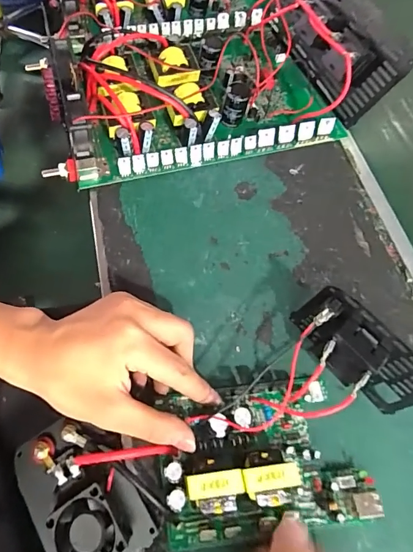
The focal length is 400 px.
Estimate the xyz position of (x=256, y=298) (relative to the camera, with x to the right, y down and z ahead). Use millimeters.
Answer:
(37, 13, 361)

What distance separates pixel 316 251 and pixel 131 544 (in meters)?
0.263

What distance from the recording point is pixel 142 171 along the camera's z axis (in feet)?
1.239

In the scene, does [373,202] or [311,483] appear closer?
[311,483]

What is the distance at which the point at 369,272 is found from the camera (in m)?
0.386

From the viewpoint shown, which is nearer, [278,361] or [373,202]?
[278,361]

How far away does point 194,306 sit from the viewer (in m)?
0.349

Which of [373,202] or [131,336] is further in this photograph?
[373,202]

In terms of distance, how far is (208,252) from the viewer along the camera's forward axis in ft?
1.197

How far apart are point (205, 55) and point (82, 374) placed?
13.56 inches

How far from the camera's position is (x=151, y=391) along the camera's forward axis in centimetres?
31.9

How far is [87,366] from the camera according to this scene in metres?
0.267

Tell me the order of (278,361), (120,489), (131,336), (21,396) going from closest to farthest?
(131,336)
(120,489)
(278,361)
(21,396)

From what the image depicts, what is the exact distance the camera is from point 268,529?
11.71 inches

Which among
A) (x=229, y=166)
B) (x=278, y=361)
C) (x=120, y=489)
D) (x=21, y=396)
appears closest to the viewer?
(x=120, y=489)

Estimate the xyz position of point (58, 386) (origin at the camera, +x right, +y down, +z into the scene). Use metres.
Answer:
(-0.102, 0.069, 0.272)

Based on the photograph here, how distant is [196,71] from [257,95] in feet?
0.232

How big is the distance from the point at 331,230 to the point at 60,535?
317mm

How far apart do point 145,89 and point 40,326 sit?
0.234m

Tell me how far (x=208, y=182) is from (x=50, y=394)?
0.234 metres

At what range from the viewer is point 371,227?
0.406 m

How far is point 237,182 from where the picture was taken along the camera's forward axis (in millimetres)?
397

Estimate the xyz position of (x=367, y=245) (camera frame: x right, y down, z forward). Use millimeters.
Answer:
(142, -36, 398)
